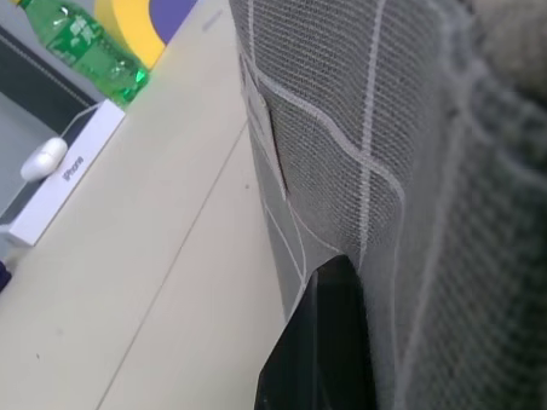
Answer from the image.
[INFO] camera-to-pixel x=101, y=57 distance: 0.553 meters
[INFO] camera depth of pixel x=162, y=301: 0.242 meters
[INFO] pixel x=337, y=146 depth value: 0.081 meters
[INFO] depth difference (pixel x=200, y=191 farther than pixel x=358, y=248): 0.209 meters
[INFO] pixel x=362, y=261 observed depth: 0.078 meters
[INFO] pixel x=145, y=94 observed depth: 0.551 meters
[INFO] measured distance pixel x=358, y=248 to pixel x=101, y=57: 0.542 meters
